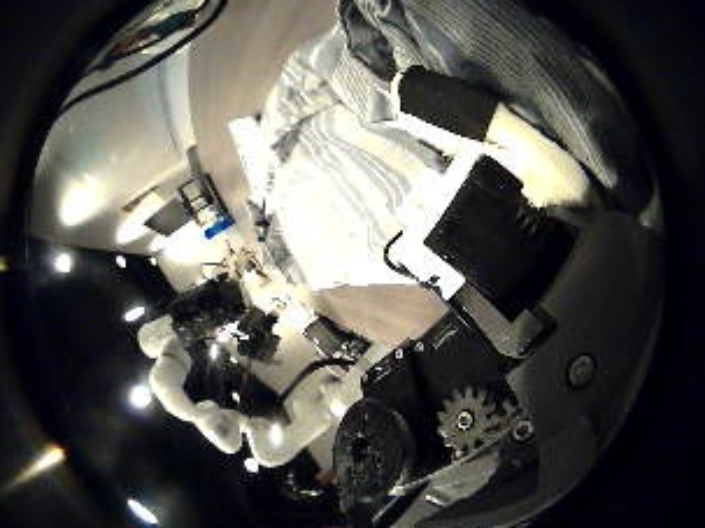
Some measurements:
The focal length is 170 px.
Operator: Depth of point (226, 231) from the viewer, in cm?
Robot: 98.0
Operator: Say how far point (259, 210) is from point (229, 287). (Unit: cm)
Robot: 18.0
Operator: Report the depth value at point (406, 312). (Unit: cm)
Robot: 27.4
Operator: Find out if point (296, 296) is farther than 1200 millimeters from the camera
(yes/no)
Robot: no
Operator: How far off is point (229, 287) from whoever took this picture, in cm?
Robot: 28.2
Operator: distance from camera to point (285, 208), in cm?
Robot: 28.6
